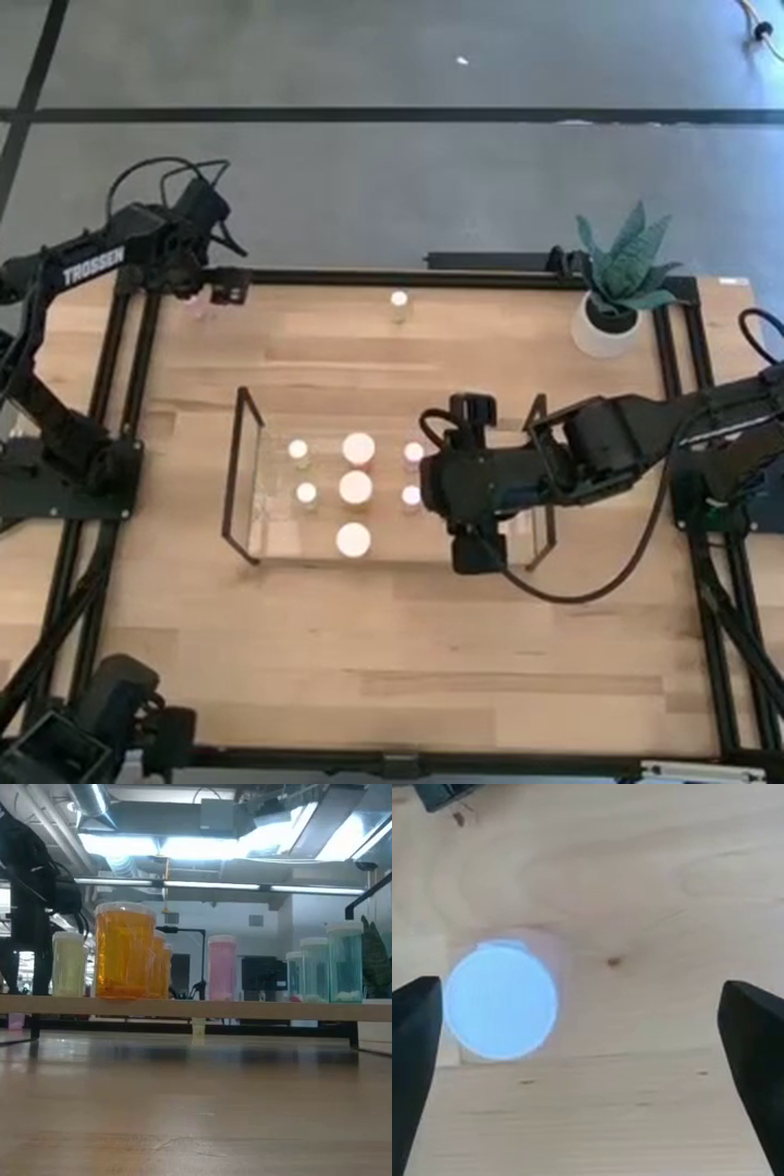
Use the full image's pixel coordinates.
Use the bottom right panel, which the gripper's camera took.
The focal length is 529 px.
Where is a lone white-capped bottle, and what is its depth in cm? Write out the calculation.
Pixel: (503, 1001)
Endpoints: (497, 939), (504, 1061)
Apparent size = sqrt((504 - 497)^2 + (1061 - 939)^2) = 122 px
Real size ≈ 2.7 cm
Distance = focal length * real size / apparent size = 529 * 2.7 / 122 = 11.7 cm
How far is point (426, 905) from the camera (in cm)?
17.9
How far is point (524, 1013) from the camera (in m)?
0.116
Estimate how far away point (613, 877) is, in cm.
17.2
